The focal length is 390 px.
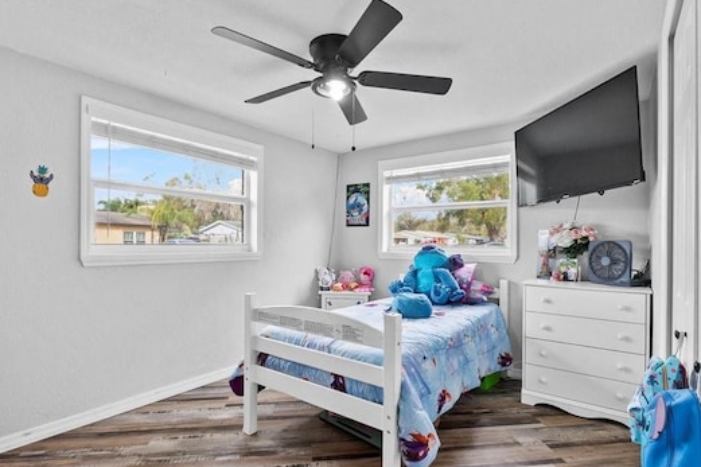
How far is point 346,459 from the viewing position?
2079 millimetres

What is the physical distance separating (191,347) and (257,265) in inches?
34.8

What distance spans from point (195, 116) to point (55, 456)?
2.37 meters

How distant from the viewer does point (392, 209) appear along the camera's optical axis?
4144 millimetres

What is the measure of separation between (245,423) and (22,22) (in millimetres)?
2423

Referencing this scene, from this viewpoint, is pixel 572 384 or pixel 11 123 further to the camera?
pixel 572 384

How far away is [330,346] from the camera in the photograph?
205cm

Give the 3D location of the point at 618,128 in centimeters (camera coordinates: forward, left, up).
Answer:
(219, -151, 59)

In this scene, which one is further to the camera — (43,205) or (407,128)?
(407,128)

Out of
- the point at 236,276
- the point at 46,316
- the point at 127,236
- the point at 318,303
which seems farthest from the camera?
the point at 318,303

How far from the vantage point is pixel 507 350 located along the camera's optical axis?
121 inches

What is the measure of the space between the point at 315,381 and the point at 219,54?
189 cm

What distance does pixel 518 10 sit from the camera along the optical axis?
1.78 meters

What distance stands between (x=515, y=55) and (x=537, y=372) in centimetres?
210

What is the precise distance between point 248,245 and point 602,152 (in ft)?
9.14

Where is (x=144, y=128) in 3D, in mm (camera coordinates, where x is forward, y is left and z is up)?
(2799, 1469, 749)

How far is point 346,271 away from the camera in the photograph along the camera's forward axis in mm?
4270

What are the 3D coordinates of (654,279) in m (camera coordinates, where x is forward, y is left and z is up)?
(2.30, -1.81, -0.27)

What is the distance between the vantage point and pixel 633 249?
2764mm

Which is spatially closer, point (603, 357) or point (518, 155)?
point (603, 357)

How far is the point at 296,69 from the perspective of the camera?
238cm

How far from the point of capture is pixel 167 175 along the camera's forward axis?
300 centimetres

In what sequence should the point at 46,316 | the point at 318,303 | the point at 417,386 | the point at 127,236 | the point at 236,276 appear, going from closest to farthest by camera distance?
the point at 417,386, the point at 46,316, the point at 127,236, the point at 236,276, the point at 318,303
